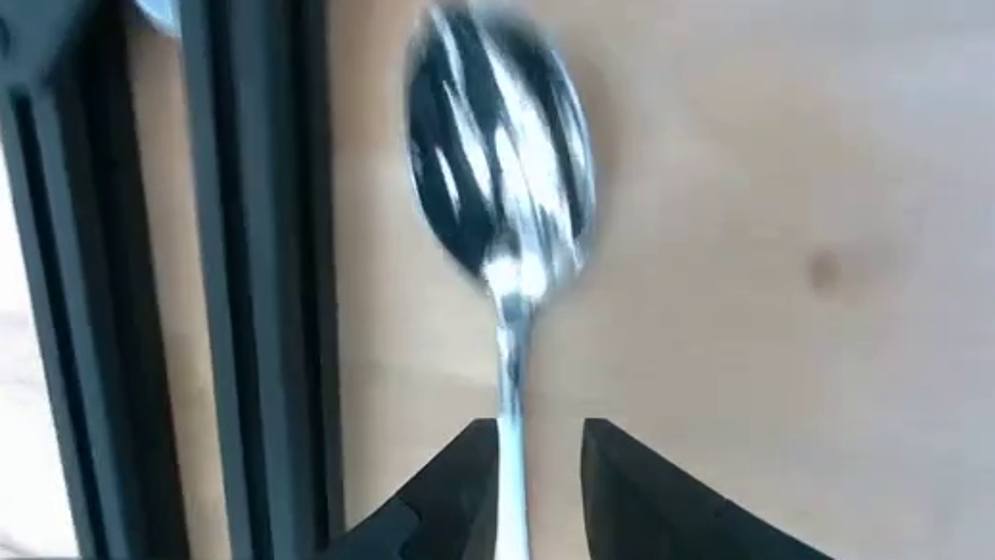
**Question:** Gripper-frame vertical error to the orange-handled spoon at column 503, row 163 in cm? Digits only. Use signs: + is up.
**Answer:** +4.7

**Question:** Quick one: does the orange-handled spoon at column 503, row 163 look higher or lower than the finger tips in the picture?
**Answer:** higher

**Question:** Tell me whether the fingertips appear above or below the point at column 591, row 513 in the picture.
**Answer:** above

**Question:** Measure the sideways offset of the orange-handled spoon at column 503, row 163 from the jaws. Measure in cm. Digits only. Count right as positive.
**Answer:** -0.6

